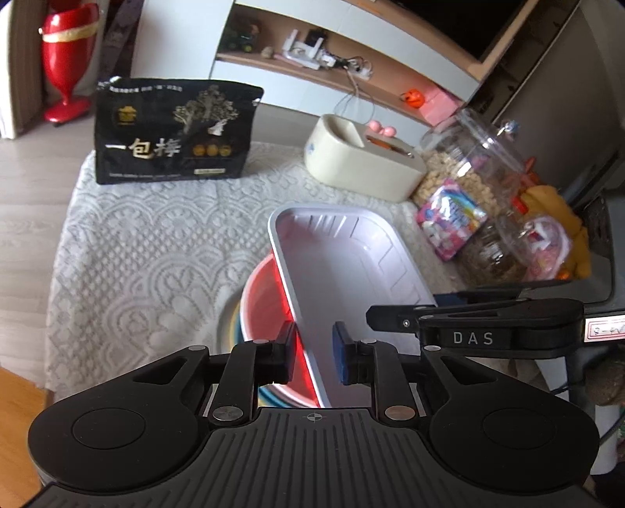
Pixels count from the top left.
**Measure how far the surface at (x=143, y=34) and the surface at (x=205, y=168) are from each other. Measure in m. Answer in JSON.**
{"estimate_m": 1.345}

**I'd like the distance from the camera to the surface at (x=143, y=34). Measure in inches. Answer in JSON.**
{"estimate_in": 37.9}

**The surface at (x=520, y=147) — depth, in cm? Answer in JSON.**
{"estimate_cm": 258.4}

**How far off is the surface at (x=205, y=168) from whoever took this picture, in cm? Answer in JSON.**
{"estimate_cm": 40.8}

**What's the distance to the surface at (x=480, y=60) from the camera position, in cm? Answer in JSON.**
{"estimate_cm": 155.7}

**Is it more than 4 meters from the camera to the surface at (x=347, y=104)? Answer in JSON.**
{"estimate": false}

